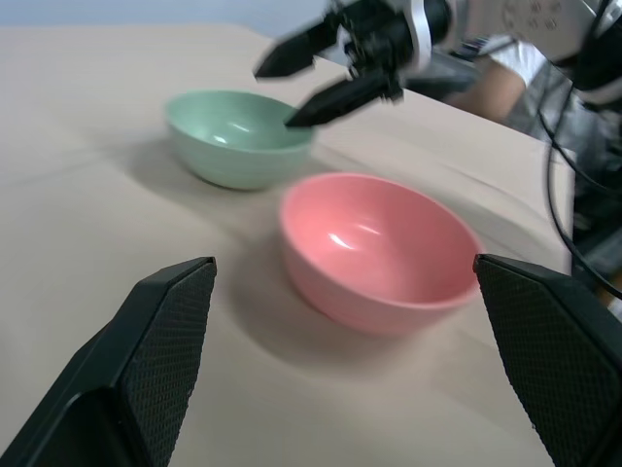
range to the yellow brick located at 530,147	Can't see any yellow brick
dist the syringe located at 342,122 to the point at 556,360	Syringe not visible
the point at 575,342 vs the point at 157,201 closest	The point at 575,342
